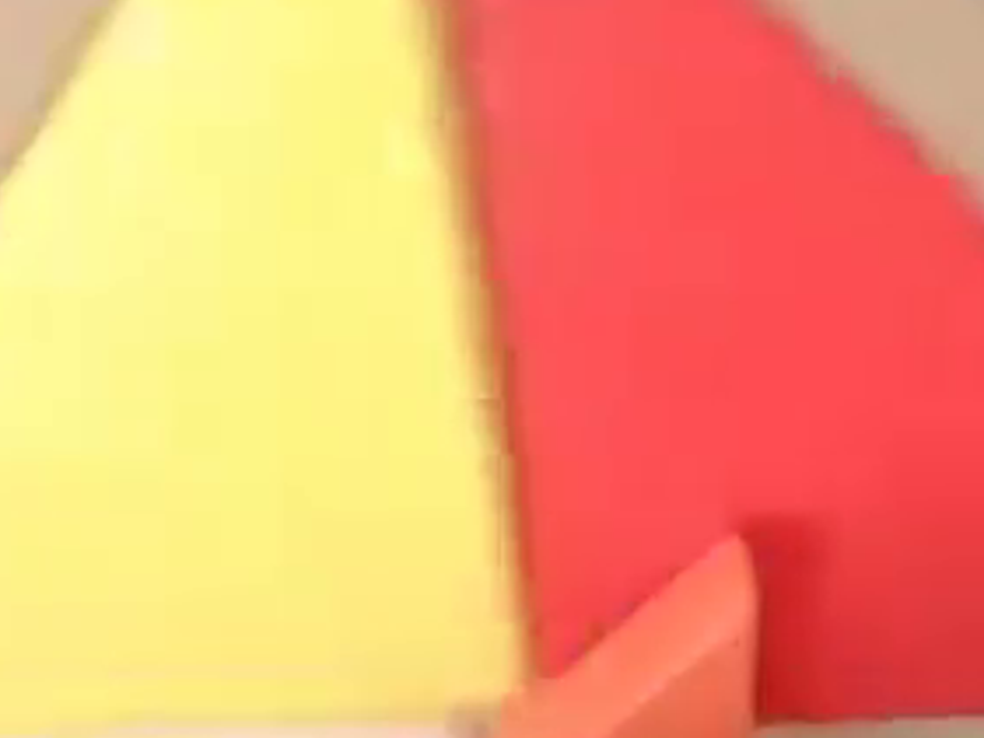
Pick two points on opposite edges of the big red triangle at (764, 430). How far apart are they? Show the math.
Real span ≈ 4.6 cm
Edges: (536, 671), (979, 205)
Span in pixels = √((979 - 536)² + (671 - 205)²) = 643 px
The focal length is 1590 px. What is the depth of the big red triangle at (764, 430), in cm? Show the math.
Depth = focal length × real span / span in pixels = 1590 × 4.6 / 643 = 11.4 cm
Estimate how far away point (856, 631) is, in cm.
11.9
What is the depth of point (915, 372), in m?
0.11
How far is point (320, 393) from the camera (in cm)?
11.1
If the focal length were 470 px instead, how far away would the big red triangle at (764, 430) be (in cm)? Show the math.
Depth = focal length × real span / span in pixels = 470 × 4.6 / 643 = 3.4 cm
